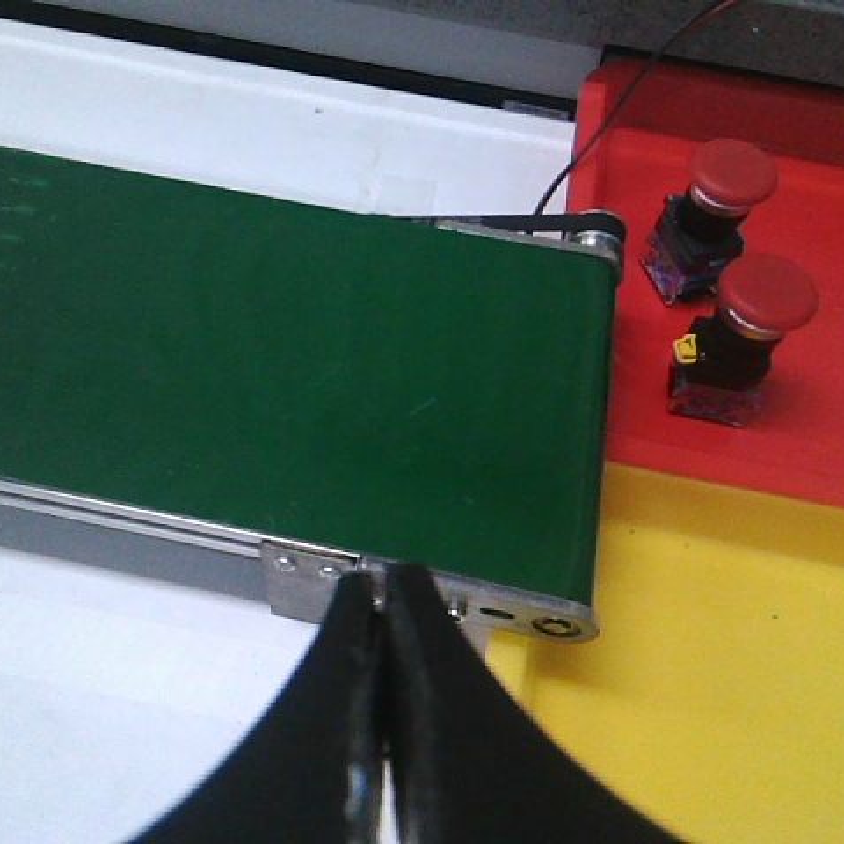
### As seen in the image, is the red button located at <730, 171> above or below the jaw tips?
Above.

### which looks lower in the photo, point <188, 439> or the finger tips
The finger tips.

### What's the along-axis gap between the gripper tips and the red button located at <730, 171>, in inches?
11.5 in.

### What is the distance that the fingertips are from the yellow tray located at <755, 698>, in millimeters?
271 mm.

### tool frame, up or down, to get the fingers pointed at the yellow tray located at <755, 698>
Down.

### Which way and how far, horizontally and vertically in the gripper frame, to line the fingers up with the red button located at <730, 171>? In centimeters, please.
Right 14.8 cm, then up 3.2 cm.

